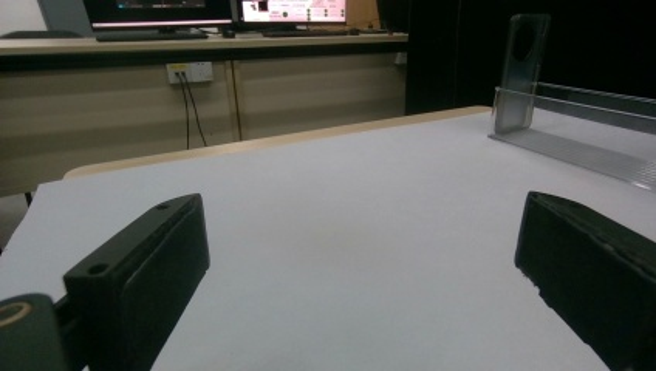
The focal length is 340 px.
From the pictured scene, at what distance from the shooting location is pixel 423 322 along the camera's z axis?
201 millimetres

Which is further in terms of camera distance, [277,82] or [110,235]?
[277,82]

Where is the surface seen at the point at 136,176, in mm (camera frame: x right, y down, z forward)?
(-215, -10, 376)

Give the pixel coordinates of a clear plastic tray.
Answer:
(588, 146)

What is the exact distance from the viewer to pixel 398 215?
30.7 cm

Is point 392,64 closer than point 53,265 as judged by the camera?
No

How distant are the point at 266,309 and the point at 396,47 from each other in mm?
1387

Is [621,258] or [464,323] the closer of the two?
[621,258]

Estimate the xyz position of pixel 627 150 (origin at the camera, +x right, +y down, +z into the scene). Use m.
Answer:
(0.321, -0.038, 0.358)

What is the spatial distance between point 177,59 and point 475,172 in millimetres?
1244

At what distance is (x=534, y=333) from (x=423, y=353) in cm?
6.9

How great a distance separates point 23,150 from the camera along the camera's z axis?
1.18 m

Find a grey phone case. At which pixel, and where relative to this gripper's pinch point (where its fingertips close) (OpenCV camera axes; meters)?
(522,70), offset (0.265, -0.172, 0.360)

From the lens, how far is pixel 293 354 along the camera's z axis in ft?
0.60

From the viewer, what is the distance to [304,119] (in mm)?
1691

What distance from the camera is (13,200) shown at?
5.461ft

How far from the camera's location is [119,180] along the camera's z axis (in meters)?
0.37

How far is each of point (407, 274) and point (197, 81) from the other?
1335 mm

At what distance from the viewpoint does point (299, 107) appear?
1.65 m
